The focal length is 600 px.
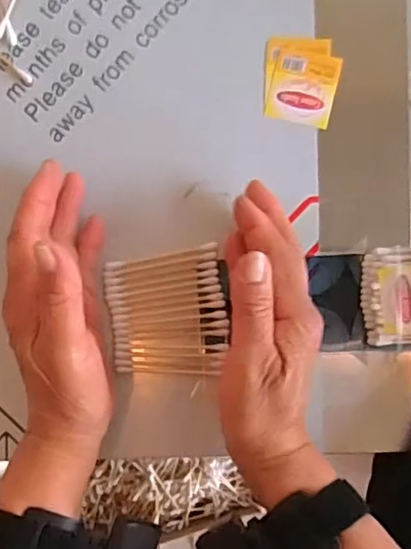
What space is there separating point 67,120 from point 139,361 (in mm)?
158

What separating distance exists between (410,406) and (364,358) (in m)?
0.042

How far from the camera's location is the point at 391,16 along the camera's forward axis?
0.393m

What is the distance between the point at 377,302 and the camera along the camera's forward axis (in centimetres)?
36.5

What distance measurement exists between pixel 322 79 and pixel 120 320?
19.5 cm

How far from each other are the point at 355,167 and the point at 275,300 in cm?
12.5

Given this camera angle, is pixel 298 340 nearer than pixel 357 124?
Yes

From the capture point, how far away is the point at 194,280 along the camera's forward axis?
0.380 metres

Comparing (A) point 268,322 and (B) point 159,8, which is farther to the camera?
(B) point 159,8

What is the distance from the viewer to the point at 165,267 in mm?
380

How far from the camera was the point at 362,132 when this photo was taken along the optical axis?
0.388 meters

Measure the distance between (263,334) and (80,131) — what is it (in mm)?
185

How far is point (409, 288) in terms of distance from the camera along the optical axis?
1.185 feet

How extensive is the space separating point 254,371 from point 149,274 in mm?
114

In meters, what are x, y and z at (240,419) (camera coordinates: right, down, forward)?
(0.018, 0.074, 0.298)

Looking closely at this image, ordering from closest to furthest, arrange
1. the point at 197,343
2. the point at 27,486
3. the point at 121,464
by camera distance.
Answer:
the point at 27,486 < the point at 197,343 < the point at 121,464

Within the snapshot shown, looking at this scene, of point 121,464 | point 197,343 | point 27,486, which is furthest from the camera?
point 121,464

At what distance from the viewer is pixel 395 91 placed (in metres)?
0.388

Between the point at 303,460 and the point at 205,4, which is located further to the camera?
the point at 205,4

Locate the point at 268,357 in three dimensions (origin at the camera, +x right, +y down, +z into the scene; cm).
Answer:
(3.1, 4.2, 29.6)

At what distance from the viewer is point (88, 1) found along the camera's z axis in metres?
0.396

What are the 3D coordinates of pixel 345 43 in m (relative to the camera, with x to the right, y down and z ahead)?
(0.085, -0.139, 0.391)

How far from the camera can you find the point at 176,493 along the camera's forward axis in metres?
0.734
